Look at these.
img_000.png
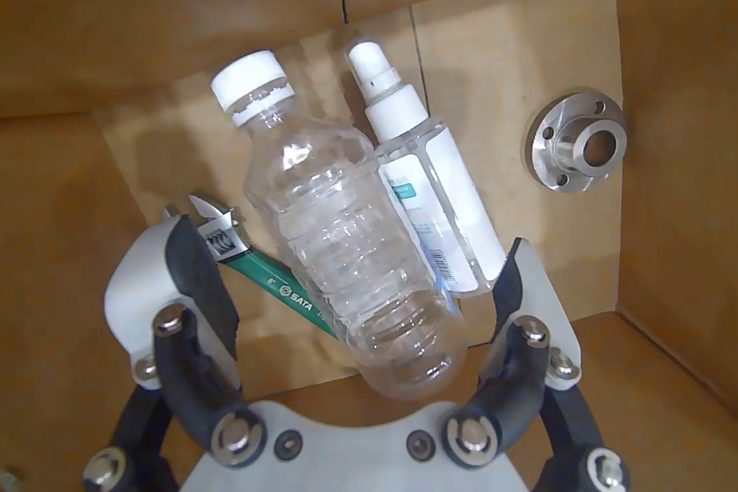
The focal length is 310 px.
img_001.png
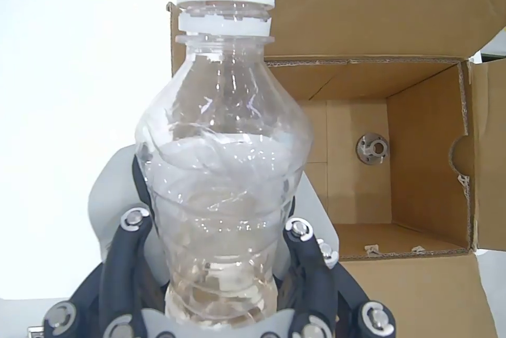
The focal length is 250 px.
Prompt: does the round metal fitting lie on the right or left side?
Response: right

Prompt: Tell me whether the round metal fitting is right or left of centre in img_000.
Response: right

